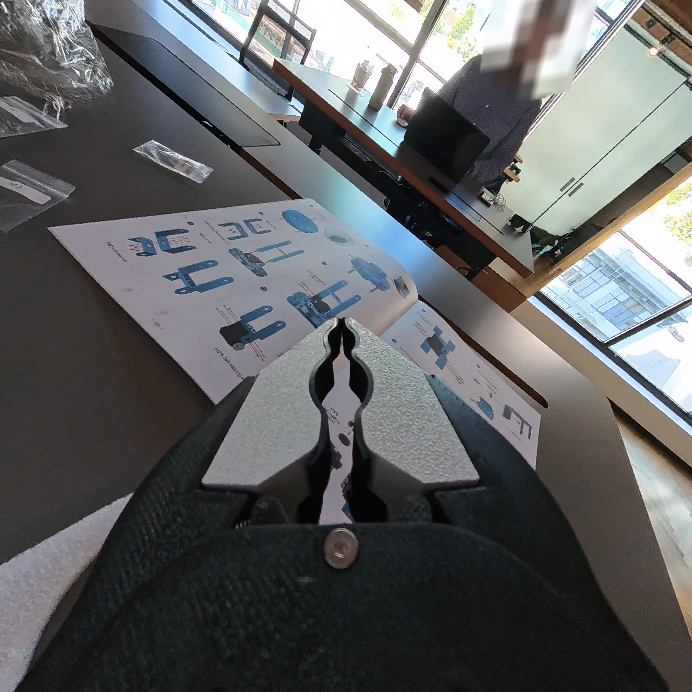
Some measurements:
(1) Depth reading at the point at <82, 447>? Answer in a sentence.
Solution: The point at <82, 447> sits about 14.1 cm away.
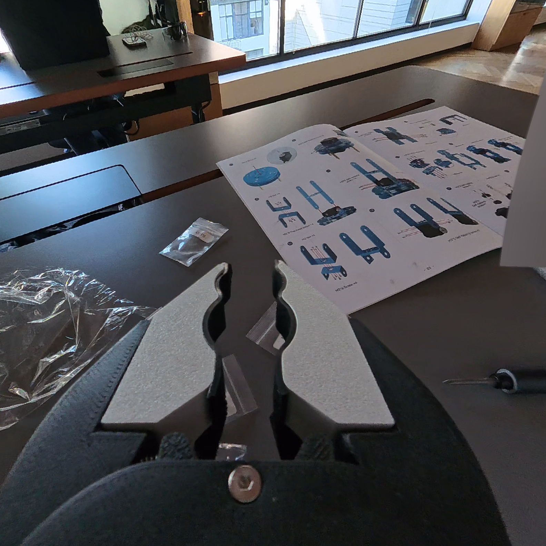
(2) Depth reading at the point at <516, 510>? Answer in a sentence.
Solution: The point at <516, 510> sits about 14.8 cm away.
